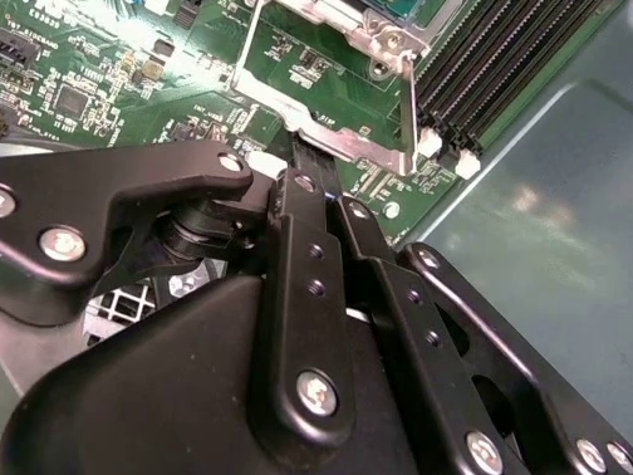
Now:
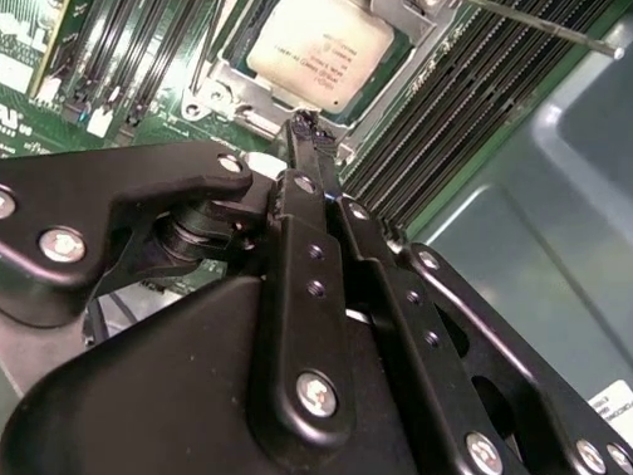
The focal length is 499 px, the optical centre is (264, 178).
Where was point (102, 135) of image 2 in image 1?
[161, 12]
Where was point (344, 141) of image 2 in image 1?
[418, 34]
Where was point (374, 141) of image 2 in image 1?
[451, 33]
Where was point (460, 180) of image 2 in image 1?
[540, 81]
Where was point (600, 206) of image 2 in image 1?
out of view
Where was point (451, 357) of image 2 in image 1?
on the gripper
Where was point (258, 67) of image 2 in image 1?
out of view
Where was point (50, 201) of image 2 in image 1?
on the gripper
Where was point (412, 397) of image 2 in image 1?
on the gripper
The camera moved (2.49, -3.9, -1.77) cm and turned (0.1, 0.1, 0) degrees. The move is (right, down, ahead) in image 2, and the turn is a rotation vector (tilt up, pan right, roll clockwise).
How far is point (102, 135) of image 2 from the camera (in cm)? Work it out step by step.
Same point in image 1: (161, 12)
Lens distortion: small
With the camera's turn undone = (161, 12) rotated by (-0.1, -0.1, 0) degrees = (160, 13)
Shift in y = 13 − 135 = -122 px
Pixels from centre = 13 − 178 = -165 px
Depth = (focal length × move down − pixels from centre × move ahead) ÷ shift = (499 × (-3.9) − (-165) × (-1.77)) ÷ (-122) = (-1946.1 − 292.05) ÷ (-122) = -2238.15 ÷ (-122) = 18.3 cm
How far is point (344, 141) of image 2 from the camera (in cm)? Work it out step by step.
Same point in image 1: (418, 34)
Lens distortion: small
With the camera's turn undone = (418, 34) rotated by (-0.1, -0.1, 0) degrees = (417, 35)
Shift in y = 35 − 141 = -106 px
Pixels from centre = 35 − 178 = -143 px
Depth = (focal length × move down − pixels from centre × move ahead) ÷ shift = (499 × (-3.9) − (-143) × (-1.77)) ÷ (-106) = (-1946.1 − 253.11) ÷ (-106) = -2199.21 ÷ (-106) = 20.7 cm
